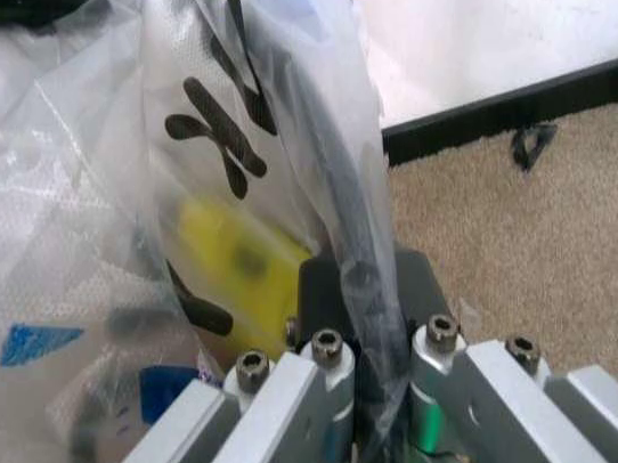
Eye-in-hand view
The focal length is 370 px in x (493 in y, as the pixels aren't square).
> I need the length of the black plastic scrap located at (541, 132). Round it. Reply in plain English.
close to 6 cm
> How far from the camera would you say the black plastic scrap located at (541, 132) is? Round it. Reply in plain English.
The camera is 51 cm from the black plastic scrap located at (541, 132).
